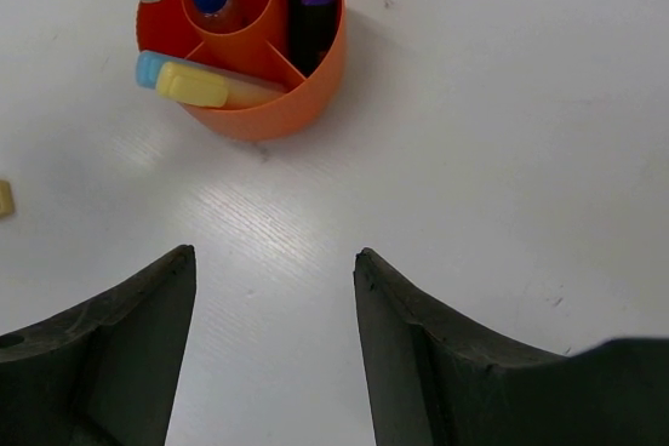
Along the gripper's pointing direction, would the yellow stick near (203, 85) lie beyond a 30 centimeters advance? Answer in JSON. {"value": false}
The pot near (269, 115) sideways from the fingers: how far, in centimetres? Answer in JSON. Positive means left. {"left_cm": 1.1}
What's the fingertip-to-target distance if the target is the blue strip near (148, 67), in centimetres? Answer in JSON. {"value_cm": 20.2}
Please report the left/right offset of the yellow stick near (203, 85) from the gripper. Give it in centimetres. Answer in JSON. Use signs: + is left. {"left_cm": 5.2}
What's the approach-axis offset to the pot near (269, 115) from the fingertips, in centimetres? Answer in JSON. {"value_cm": 17.2}
